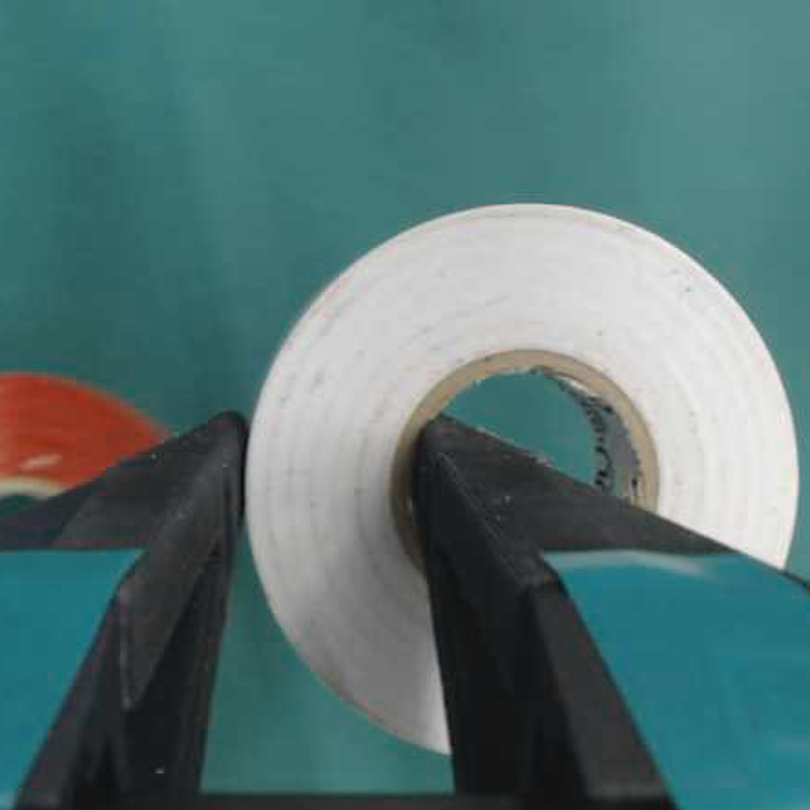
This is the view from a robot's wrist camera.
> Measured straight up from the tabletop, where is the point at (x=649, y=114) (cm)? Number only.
0.0
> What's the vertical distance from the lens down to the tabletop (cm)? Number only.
23.2
